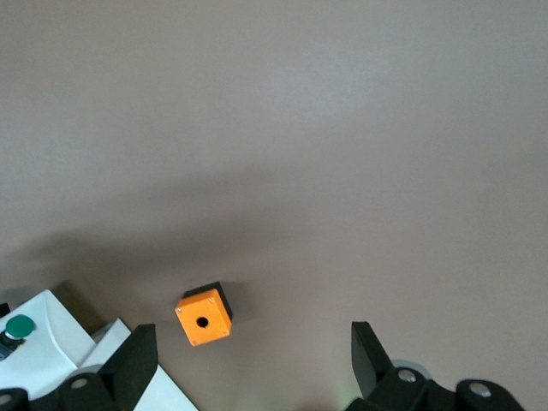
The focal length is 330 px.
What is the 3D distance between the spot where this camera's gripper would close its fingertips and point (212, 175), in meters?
0.435

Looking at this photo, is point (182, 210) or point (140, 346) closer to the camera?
point (140, 346)

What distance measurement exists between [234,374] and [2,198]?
53.9 cm

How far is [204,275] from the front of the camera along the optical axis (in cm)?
61.4

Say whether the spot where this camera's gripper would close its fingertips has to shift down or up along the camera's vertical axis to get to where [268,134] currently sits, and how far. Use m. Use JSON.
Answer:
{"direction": "up", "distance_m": 0.180}

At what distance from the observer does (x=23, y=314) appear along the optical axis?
1.671ft

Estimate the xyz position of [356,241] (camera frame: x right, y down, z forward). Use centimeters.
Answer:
(14.6, 6.2, 59.9)

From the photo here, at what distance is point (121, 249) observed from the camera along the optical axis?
60.3cm

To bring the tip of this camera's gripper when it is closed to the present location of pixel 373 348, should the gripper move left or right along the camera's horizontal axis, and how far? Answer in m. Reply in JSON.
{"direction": "right", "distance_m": 0.047}

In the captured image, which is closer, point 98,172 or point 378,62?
point 378,62

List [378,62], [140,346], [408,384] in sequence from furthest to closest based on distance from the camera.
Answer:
[378,62] → [140,346] → [408,384]

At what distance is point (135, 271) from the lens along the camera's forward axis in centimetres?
61.2

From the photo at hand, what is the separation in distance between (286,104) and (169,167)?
0.224 meters

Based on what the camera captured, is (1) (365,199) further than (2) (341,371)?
No

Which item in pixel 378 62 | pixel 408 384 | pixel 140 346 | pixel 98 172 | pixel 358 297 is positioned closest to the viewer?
pixel 408 384

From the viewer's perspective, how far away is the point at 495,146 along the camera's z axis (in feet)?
1.835

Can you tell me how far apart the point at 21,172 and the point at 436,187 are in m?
0.721

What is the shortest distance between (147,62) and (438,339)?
0.730m

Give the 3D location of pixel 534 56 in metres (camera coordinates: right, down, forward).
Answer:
(0.413, -0.241, 0.525)

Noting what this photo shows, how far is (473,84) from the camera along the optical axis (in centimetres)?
53.5

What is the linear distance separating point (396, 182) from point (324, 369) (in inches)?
15.56

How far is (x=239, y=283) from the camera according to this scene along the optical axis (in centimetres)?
61.9

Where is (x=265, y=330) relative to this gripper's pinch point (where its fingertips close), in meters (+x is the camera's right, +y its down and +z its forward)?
(-0.011, 0.179, 0.478)

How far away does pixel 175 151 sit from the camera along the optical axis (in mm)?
562

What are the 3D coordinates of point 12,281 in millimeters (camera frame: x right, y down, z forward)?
(-493, 139, 614)

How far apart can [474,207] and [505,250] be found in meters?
0.106

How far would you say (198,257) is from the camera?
60.6 cm
